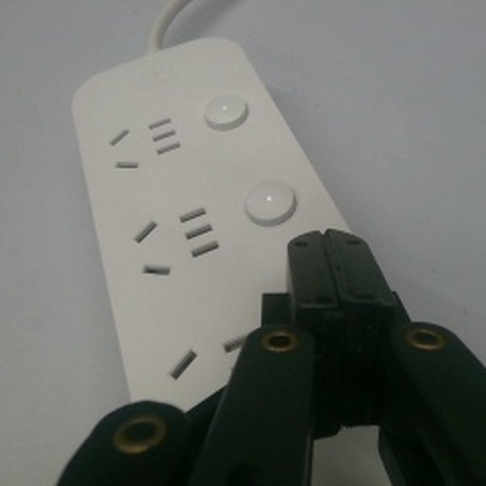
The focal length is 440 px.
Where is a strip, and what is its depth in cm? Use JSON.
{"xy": [181, 191], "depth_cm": 13.5}
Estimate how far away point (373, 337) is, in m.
0.07
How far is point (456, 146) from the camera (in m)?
0.17
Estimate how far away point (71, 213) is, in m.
0.17
